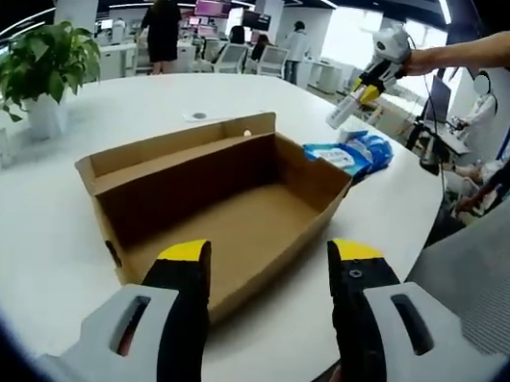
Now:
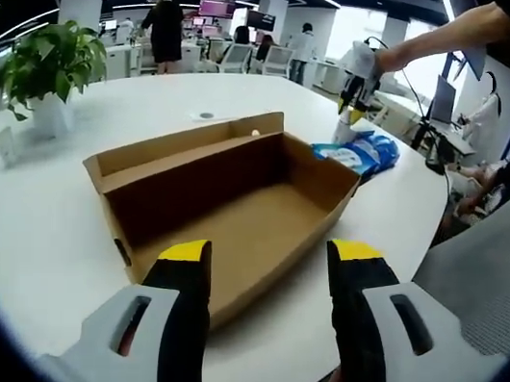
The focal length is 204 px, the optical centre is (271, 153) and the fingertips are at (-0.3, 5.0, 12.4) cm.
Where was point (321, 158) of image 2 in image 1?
[313, 158]
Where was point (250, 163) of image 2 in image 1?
[242, 163]
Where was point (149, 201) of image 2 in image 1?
[140, 202]
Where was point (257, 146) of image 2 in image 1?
[249, 147]
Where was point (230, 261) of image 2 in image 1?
[222, 261]
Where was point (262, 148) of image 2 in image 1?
[254, 149]
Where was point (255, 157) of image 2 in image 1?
[247, 157]
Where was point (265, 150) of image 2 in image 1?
[256, 151]
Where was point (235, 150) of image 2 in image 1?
[227, 151]
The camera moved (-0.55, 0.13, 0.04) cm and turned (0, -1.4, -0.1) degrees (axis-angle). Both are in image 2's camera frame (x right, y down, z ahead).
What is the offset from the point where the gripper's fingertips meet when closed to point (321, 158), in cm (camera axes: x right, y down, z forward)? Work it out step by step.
Match in image 1: (313, 158)
Lens distortion: small
Corrected for the turn = (313, 158) rotated by (0, 1.4, 0.1) degrees = (318, 158)
Shift in x = 318 − 321 = -3 px, too small to triangulate
Depth by eye ≈ 30.7 cm
Right of the camera ≈ 7.8 cm
Down from the camera ≈ 0.8 cm
Offset = (right, down, depth) − fingertips = (7.8, 0.8, 30.7) − (-0.3, 5.0, 12.4) = (8.1, -4.2, 18.3) cm
Between the fingers? no
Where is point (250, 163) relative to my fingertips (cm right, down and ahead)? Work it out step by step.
Match in image 1: (242, 163)
Lens distortion: small
Corrected for the turn = (242, 163) rotated by (0, 1.4, 0.1) degrees = (247, 163)
Shift in x = 247 − 250 = -3 px, too small to triangulate
Depth by eye ≈ 31.5 cm
Right of the camera = (x − centre x) × depth ÷ focal length = (250 − 271) × 31.5 ÷ 204 = -3.2 cm
Down from the camera = (y − centre y) × depth ÷ focal length = (163 − 153) × 31.5 ÷ 204 = 1.5 cm
Offset = (right, down, depth) − fingertips = (-3.2, 1.5, 31.5) − (-0.3, 5.0, 12.4) = (-2.9, -3.5, 19.1) cm
Between the fingers? no
